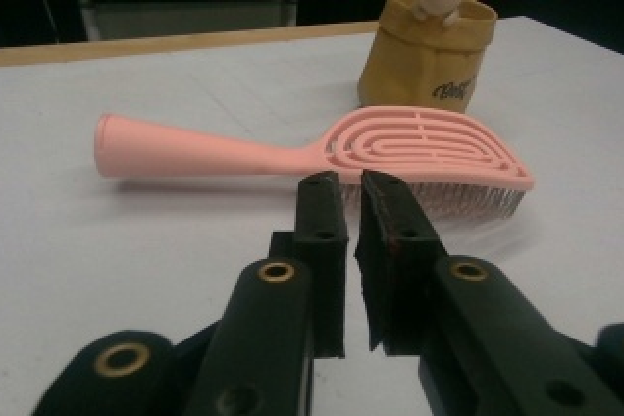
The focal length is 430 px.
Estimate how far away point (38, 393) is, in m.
0.14
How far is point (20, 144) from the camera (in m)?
0.24
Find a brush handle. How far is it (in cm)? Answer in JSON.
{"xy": [142, 148], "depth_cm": 20.1}
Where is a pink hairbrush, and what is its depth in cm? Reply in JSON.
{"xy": [424, 144], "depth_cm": 22.6}
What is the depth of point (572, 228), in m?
0.24
